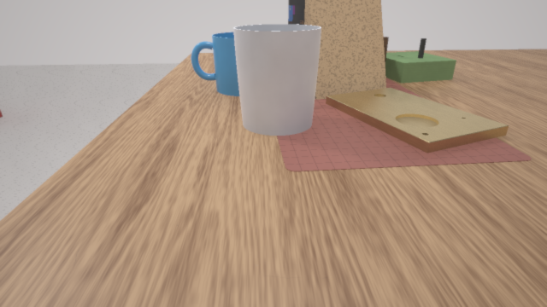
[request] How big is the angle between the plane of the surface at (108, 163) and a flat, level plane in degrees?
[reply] About 0°.
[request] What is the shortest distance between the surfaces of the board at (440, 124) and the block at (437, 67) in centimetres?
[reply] About 8.0 centimeters.
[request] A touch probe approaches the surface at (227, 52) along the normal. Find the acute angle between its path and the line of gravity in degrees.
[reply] About 90°.
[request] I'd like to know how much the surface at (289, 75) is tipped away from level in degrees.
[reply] About 87°.
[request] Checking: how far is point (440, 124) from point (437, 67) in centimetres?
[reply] About 25.5 centimeters.
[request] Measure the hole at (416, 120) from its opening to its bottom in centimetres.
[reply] About 0.3 centimeters.
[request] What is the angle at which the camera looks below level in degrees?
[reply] About 25°.
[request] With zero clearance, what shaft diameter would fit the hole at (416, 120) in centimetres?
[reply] About 4.1 centimeters.
